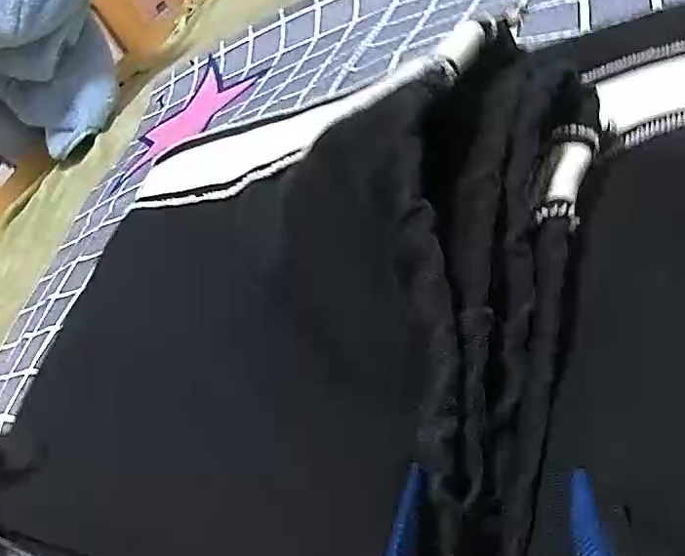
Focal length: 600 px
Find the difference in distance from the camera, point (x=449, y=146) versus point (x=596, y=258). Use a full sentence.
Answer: Depth-wise, point (x=449, y=146) exceeds point (x=596, y=258) by 0.029 m.
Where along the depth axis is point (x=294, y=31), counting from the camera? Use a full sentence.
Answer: In this image, the depth of point (x=294, y=31) is roughly 0.555 m.
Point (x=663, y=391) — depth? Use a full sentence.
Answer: Point (x=663, y=391) sits 0.129 m from the camera.
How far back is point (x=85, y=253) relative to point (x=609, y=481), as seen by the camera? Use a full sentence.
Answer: The difference in camera distance, point (x=85, y=253) minus point (x=609, y=481), is 0.364 m.
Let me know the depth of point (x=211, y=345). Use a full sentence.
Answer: In this image, the depth of point (x=211, y=345) is roughly 0.233 m.
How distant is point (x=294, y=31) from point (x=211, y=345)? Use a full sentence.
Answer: Point (x=211, y=345) and point (x=294, y=31) sit about 0.417 m from each other.
